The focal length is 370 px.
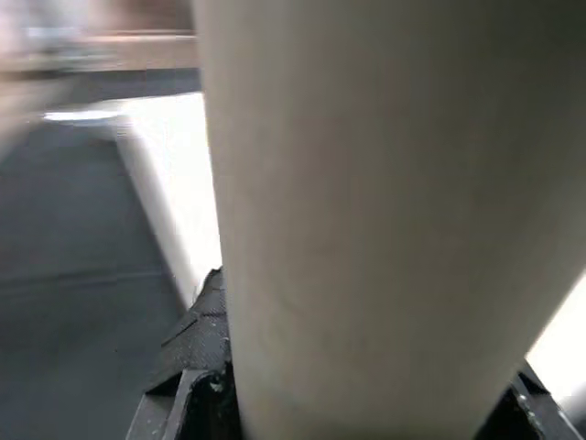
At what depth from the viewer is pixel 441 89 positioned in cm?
3.6

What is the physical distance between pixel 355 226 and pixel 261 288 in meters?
0.018

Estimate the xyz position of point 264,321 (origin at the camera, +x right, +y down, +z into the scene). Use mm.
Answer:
(-4, 17, 57)

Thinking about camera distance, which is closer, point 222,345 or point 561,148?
point 561,148

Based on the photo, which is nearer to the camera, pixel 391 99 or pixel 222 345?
pixel 391 99

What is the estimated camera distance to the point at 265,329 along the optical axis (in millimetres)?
57

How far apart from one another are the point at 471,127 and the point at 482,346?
3.3cm

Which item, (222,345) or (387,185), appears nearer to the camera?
(387,185)

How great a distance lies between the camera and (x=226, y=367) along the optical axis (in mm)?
62

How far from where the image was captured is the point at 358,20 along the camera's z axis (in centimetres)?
3.5

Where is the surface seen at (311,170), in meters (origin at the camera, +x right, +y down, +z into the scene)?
(0.002, -0.005, 0.042)

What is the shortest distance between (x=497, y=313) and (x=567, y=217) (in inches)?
0.60

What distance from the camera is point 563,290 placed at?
2.04 inches

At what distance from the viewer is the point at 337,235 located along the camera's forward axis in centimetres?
4.5

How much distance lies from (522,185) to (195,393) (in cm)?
5.6

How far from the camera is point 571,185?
0.041 m

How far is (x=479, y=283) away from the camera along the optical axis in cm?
4.6

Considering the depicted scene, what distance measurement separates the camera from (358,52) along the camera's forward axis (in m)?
0.036

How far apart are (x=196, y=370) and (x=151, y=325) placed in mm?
179

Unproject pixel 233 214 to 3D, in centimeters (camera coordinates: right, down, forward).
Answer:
(-0.8, 0.0, 5.2)

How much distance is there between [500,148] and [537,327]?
0.034m
